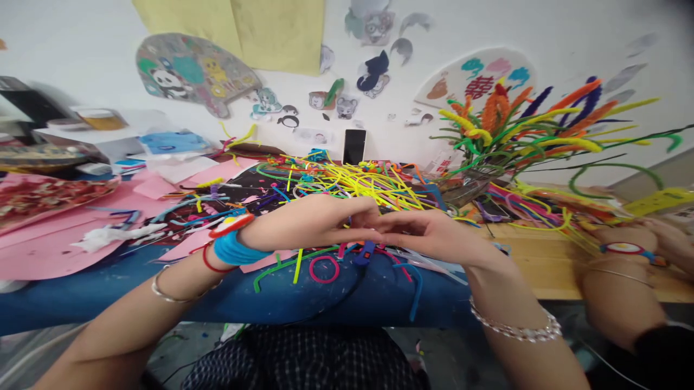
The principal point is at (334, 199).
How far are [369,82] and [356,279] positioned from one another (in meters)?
0.64

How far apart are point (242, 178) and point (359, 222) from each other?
40.9 cm

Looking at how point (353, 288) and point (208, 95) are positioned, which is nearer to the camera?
point (353, 288)

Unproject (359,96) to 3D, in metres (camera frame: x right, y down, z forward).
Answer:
(0.075, -0.402, 0.505)

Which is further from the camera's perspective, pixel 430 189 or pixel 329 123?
pixel 329 123

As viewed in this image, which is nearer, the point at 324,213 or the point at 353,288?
the point at 324,213

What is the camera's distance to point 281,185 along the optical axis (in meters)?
0.47

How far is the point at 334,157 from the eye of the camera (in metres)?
0.67

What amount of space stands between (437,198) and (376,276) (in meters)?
0.33

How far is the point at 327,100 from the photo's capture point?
49.1 cm

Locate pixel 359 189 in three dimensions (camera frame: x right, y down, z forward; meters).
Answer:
(0.073, -0.035, 0.486)

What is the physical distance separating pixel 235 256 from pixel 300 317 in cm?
23.6

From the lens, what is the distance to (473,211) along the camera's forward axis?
518 millimetres

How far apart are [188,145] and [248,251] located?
1.752 ft

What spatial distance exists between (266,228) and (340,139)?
0.57m

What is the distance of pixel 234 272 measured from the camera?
0.27 metres

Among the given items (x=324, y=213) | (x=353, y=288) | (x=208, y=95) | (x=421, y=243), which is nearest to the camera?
(x=324, y=213)

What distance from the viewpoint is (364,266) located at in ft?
0.98

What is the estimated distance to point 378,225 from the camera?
0.656ft

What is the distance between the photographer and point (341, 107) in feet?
1.74

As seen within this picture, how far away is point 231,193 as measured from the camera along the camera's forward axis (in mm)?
431

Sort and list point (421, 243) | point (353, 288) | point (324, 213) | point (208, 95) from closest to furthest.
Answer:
point (324, 213)
point (421, 243)
point (353, 288)
point (208, 95)

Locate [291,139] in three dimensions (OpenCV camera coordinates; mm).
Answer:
(-154, -288, 626)
